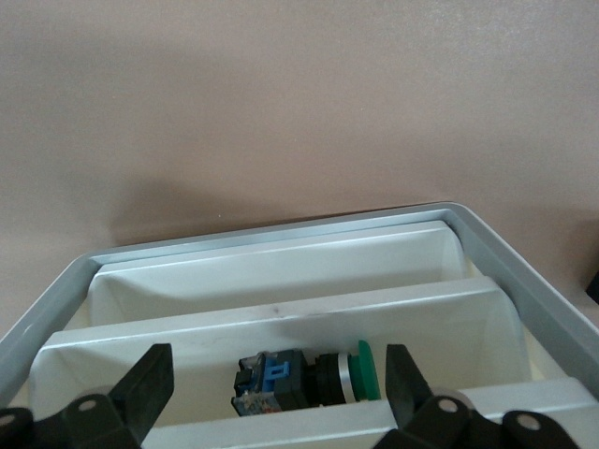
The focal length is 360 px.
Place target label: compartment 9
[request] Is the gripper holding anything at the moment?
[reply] No, it doesn't appear to be holding anything
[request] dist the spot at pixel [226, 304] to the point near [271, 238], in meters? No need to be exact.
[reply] 0.06
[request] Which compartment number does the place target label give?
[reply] Compartment 9
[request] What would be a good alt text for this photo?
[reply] A green-capped push button lies in a white compartment between two black gripper fingers.
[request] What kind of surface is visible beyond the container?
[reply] A plain beige or tan surface
